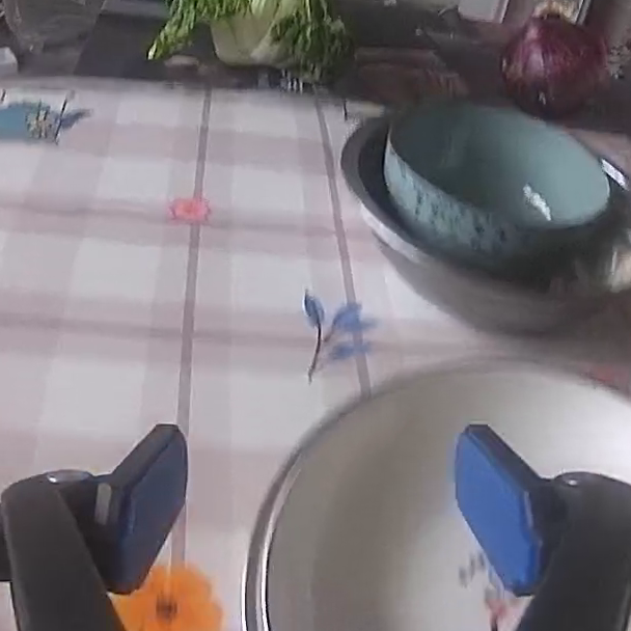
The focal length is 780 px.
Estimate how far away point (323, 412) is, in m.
0.302
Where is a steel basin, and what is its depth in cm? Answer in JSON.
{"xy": [521, 295], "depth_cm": 31.5}
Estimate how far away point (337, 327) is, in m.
0.342
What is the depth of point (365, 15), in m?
0.784
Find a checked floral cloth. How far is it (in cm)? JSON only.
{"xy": [23, 238], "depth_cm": 35.0}
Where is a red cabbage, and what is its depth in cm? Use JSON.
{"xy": [552, 51], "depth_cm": 63.4}
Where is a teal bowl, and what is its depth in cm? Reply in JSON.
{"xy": [495, 181], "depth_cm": 41.1}
